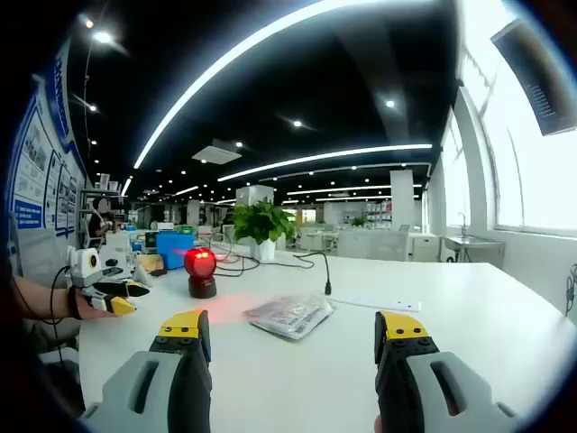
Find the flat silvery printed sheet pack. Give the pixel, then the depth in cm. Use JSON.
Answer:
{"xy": [290, 315], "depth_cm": 36.1}

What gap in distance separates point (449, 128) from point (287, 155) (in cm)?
368.3

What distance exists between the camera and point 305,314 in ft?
1.183

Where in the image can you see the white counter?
(469, 316)

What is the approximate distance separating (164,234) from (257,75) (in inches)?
97.21

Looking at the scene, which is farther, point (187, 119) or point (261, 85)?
point (187, 119)

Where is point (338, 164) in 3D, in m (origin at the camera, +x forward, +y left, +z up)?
(4.899, -1.040, 1.558)

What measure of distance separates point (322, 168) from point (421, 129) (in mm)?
2815

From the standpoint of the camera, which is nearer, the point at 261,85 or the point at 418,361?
the point at 418,361

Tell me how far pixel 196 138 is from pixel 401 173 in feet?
17.558

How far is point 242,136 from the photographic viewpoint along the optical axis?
3627mm

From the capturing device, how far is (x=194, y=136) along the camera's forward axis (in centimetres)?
335.8

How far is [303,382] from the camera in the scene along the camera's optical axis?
0.597 feet

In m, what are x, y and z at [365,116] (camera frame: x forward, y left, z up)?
(2.868, -1.163, 1.873)

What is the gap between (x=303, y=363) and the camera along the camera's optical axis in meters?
0.226

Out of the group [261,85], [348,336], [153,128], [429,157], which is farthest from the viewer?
[429,157]

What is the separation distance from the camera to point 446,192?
3107 millimetres

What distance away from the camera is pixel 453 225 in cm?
252.6

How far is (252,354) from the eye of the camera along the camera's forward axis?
240mm
